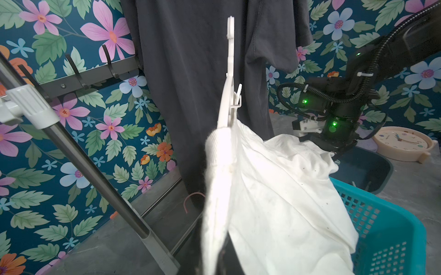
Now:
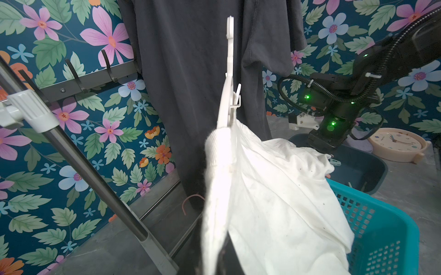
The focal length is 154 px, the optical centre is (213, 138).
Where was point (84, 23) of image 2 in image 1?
[85, 17]
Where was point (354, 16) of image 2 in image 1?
[361, 12]
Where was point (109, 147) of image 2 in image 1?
[110, 144]
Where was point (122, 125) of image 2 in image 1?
[123, 122]
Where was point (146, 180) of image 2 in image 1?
[148, 177]
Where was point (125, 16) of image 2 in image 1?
[126, 10]
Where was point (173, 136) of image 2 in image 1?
[175, 134]
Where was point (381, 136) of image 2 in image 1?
[386, 134]
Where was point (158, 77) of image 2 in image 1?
[160, 73]
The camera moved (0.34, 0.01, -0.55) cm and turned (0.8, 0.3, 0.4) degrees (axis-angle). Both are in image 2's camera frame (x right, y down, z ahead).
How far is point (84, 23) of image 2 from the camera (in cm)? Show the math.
Same point in image 1: (85, 17)
Lens distortion: small, but non-square pixels can throw off triangulation
Depth ≈ 37.0 cm
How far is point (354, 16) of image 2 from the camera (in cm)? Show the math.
Same point in image 1: (361, 12)
Lens distortion: small, but non-square pixels can throw off triangulation
Depth ≈ 51.5 cm
